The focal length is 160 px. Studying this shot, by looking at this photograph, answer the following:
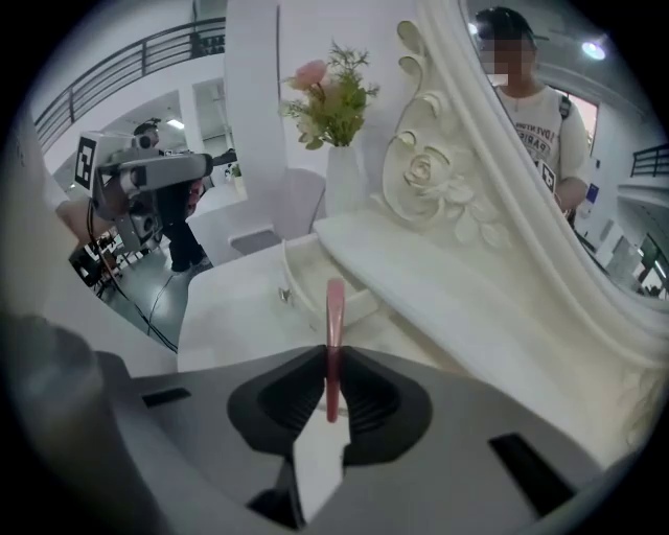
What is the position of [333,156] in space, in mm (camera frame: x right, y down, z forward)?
(-5, -207, 257)

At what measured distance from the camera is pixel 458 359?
0.10 meters

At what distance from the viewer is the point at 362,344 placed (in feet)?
0.66

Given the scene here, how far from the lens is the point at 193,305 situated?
0.24m

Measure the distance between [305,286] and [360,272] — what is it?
120 millimetres

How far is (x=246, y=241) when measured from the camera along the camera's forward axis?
0.84 metres

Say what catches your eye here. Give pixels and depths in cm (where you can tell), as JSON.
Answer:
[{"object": "small open drawer", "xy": [315, 282], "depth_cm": 27.2}, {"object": "slim pink makeup stick", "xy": [333, 312]}]

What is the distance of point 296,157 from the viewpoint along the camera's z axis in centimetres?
63.3

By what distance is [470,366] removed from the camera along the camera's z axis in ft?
0.32

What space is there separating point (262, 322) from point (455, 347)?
0.813 ft

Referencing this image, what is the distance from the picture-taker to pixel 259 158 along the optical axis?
0.67 metres

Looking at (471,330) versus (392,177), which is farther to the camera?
(392,177)

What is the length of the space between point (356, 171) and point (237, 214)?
2.504 ft

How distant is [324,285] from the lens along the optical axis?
0.878 ft

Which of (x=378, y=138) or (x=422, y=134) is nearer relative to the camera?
(x=422, y=134)

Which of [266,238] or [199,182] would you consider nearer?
[199,182]

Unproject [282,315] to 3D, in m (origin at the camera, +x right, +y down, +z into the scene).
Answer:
(-0.086, 0.075, 0.238)

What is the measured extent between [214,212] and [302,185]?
526 mm
